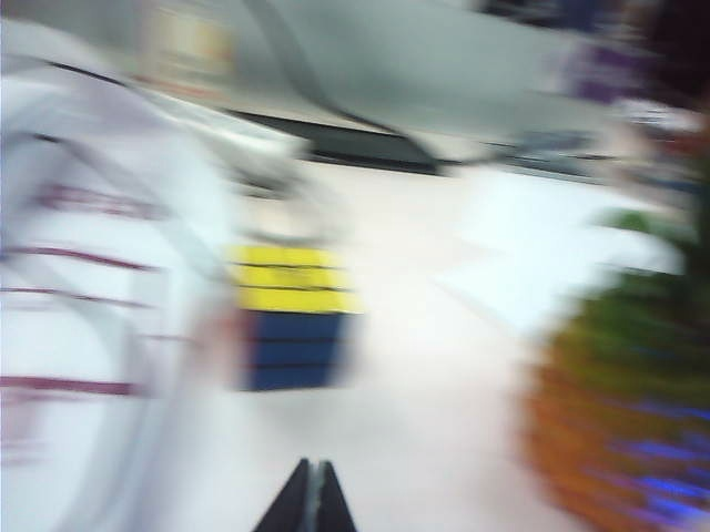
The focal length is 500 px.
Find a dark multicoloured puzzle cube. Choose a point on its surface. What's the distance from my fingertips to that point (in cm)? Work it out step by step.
Where the fingertips would meet: at (315, 469), depth ≈ 9.5 cm
Dark multicoloured puzzle cube: at (296, 299), depth ≈ 25.5 cm
Ahead = object depth - fingertip depth = 25.5 - 9.5 = 16.0 cm
Right of the fingertips ≈ -2.5 cm
Down from the fingertips ≈ -2.1 cm
Distance = √(ahead² + right² + down²) = √(16.0² + (-2.5)² + (-2.1)²) = 16.3 cm
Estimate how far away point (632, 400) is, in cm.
21.1
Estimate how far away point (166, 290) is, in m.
0.28
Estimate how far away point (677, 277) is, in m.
0.20
